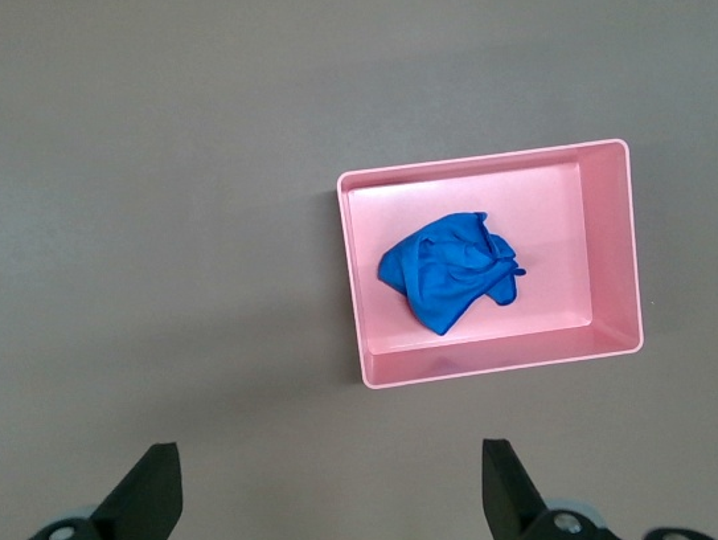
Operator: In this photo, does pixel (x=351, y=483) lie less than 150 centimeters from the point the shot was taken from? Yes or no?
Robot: yes
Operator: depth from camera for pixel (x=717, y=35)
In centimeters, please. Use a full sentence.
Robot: In this image, the depth of pixel (x=717, y=35) is roughly 63.5 centimeters.
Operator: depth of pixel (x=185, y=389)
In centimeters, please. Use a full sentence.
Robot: Along the camera's viewing axis, pixel (x=185, y=389) is 67.6 centimeters out.
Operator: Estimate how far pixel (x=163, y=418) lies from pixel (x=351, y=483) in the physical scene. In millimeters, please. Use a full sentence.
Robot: The Euclidean distance from pixel (x=351, y=483) to pixel (x=163, y=418) measures 265 millimeters.
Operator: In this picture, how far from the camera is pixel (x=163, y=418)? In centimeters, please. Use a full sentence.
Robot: The range from the camera to pixel (x=163, y=418) is 68.0 centimeters.
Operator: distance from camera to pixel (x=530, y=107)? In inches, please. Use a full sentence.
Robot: The distance from the camera to pixel (x=530, y=107) is 25.3 inches.
